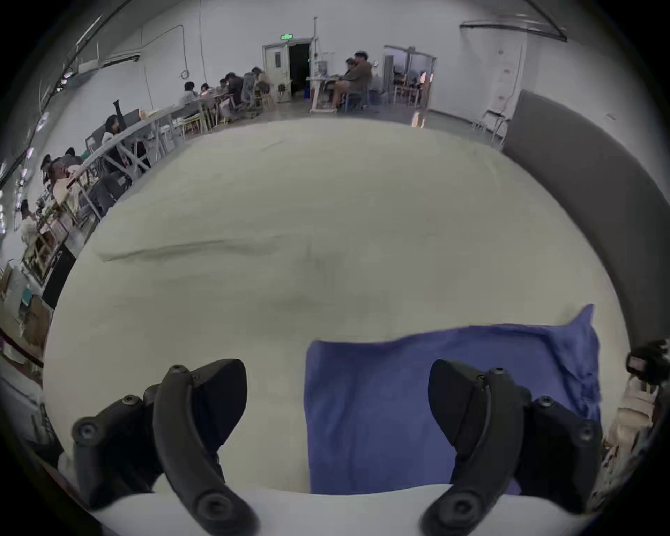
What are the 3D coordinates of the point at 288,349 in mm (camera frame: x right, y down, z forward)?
(-49, 85, 194)

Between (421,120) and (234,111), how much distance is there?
4.081 m

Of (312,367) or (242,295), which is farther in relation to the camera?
(242,295)

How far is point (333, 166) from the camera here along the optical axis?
17.43 inches

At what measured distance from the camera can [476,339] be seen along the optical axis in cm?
19.1

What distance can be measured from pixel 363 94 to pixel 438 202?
3963 mm

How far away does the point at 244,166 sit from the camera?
45.6 centimetres

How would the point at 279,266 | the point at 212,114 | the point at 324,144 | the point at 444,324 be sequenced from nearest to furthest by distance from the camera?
1. the point at 444,324
2. the point at 279,266
3. the point at 324,144
4. the point at 212,114

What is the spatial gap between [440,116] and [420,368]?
7.392m

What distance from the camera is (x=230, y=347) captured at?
0.190 metres

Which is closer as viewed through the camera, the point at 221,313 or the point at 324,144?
the point at 221,313

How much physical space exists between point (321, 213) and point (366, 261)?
4.77 inches

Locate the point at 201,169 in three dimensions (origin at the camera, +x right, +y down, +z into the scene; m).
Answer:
(-0.415, -0.310, 0.478)

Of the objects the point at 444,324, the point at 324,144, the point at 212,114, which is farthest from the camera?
the point at 212,114

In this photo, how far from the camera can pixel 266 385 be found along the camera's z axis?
16.9 centimetres

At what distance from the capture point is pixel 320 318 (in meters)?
0.217

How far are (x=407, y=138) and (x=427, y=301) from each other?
719mm

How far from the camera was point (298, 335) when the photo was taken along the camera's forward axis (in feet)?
0.668

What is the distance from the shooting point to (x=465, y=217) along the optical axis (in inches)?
13.43

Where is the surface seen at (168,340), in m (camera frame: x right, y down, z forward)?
(-0.214, 0.092, 0.185)

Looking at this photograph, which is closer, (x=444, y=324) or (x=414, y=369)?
(x=414, y=369)

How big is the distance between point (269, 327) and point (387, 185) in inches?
14.01

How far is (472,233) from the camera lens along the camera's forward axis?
0.312 m
